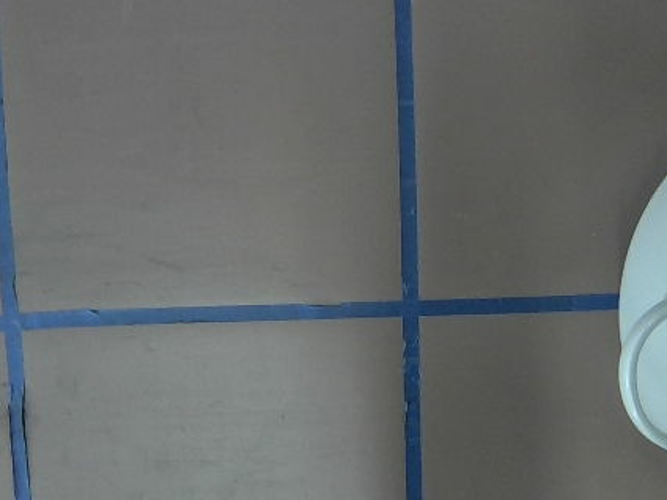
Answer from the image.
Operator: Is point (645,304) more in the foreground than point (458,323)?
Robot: Yes
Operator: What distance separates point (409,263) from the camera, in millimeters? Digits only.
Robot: 430
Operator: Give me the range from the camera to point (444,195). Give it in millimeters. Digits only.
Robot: 428
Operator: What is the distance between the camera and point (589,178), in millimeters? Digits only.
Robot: 424
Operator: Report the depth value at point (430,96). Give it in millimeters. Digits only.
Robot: 426
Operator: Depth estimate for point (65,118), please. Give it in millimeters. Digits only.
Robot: 434
